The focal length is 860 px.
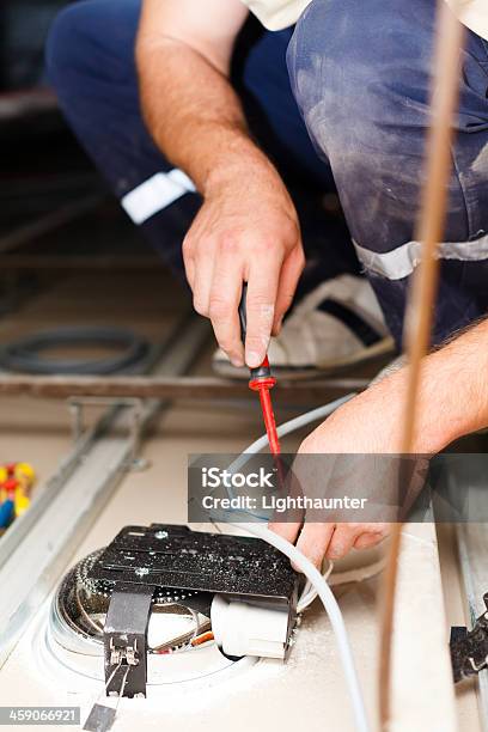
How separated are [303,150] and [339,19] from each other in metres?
0.52

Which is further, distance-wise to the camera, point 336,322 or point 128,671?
point 336,322

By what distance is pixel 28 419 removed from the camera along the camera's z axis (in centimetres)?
155

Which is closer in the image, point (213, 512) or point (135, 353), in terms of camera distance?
point (213, 512)

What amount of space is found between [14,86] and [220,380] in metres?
2.61

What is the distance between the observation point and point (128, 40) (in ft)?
4.97

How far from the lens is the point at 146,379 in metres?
1.40

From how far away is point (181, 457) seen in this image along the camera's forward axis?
136cm

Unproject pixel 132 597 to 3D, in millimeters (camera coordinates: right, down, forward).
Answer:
(-105, 218, 806)

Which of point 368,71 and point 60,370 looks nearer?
point 368,71

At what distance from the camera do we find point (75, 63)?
5.08 feet

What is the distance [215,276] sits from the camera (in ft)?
2.90

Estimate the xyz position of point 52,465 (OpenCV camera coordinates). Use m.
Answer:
(-0.30, 0.16, 1.35)

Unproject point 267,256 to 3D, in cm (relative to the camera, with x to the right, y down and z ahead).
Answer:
(2, -11, 88)

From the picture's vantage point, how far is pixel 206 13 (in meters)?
1.19

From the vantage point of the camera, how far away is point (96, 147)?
1580 millimetres

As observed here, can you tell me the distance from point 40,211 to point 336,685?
3.46 metres

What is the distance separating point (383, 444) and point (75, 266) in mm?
1768

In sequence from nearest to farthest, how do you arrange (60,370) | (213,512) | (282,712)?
(282,712) < (213,512) < (60,370)

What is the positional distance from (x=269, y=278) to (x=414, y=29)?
13.1 inches

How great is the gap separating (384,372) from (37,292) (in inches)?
67.2

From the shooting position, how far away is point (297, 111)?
1391 mm

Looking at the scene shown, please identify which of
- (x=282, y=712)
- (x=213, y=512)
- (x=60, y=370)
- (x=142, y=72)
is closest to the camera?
(x=282, y=712)
